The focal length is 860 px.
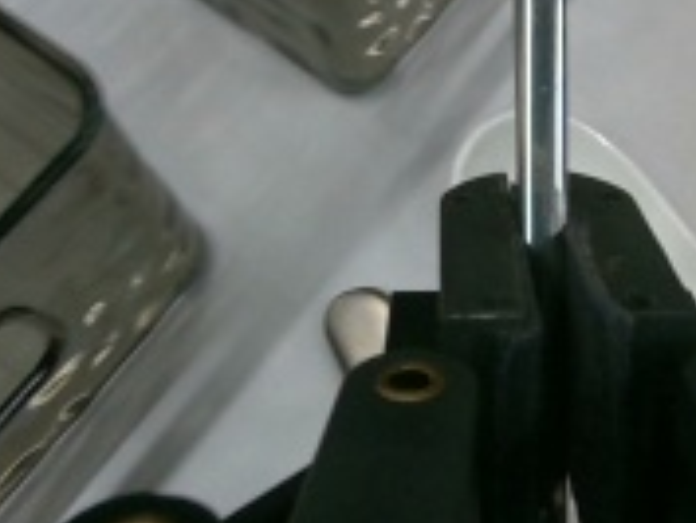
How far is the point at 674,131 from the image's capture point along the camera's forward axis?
0.200 meters

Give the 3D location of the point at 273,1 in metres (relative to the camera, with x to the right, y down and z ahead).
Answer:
(-0.016, -0.058, 0.189)

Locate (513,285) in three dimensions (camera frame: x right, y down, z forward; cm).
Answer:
(1.6, 0.2, 8.3)

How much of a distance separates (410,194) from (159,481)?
8.4 centimetres

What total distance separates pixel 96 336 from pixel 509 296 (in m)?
0.116

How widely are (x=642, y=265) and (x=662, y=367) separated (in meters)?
0.012

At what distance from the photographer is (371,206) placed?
0.205 metres

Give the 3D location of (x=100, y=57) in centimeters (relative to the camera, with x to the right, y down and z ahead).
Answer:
(-6.3, -5.3, 22.4)

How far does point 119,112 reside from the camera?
0.720 ft

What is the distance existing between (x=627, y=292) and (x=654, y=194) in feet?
0.423

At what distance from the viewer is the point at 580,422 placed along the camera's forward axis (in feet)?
0.275

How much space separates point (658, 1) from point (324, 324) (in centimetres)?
11.9

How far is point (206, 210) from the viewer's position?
0.209 metres

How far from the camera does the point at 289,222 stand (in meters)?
0.206

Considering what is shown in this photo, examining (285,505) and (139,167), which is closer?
(285,505)

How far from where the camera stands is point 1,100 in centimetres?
22.0

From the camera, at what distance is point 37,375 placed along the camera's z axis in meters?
0.168

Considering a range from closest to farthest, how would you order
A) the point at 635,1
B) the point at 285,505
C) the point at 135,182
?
1. the point at 285,505
2. the point at 135,182
3. the point at 635,1

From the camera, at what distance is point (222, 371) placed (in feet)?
0.651

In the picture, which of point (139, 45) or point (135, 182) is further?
point (139, 45)

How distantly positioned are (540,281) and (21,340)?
0.098 m

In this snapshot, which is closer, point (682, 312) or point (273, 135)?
point (682, 312)

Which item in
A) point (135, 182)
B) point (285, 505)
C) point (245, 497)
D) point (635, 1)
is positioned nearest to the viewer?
point (285, 505)
